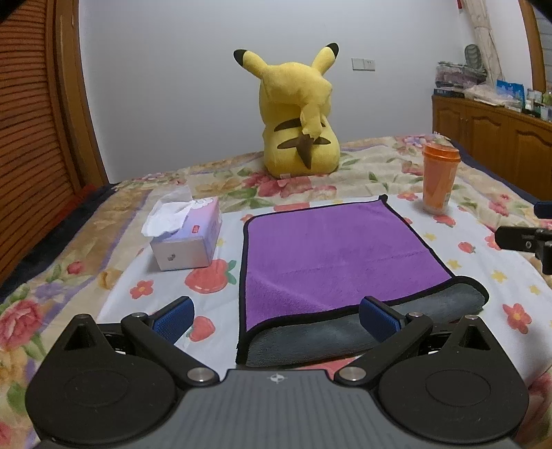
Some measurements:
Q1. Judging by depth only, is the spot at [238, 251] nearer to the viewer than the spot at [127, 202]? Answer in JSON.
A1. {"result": true}

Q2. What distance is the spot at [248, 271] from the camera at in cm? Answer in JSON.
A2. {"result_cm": 35}

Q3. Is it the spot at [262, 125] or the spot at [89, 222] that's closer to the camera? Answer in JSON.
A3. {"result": "spot at [89, 222]"}

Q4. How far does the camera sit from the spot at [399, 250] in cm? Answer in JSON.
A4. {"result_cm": 37}

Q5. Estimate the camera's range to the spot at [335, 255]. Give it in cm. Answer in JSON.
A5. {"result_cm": 38}

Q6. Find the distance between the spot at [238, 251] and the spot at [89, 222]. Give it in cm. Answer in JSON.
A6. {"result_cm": 49}

